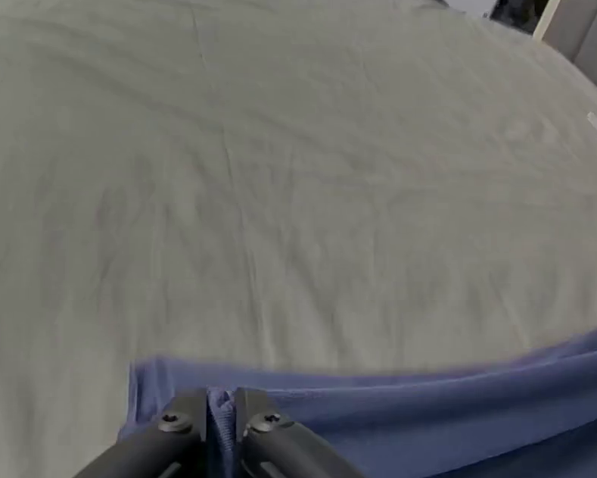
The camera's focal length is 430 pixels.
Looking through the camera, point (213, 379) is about 8.3 inches away.
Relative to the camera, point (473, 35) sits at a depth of 34.8 inches.
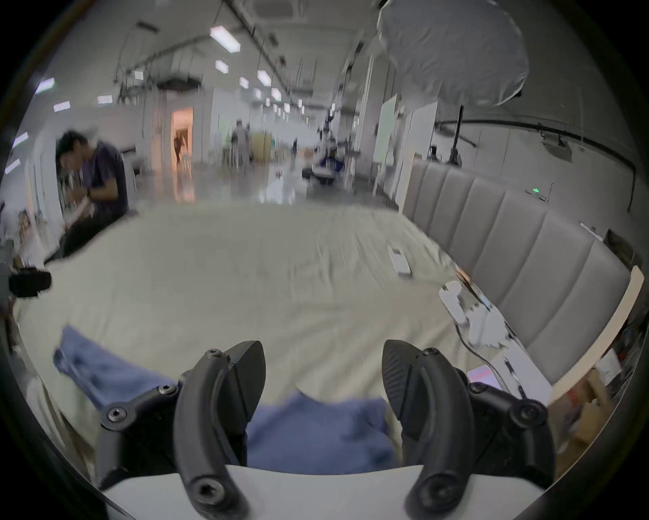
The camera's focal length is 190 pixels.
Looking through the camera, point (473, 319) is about 14.4 inches away.
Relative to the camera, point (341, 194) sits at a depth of 136.5 inches.
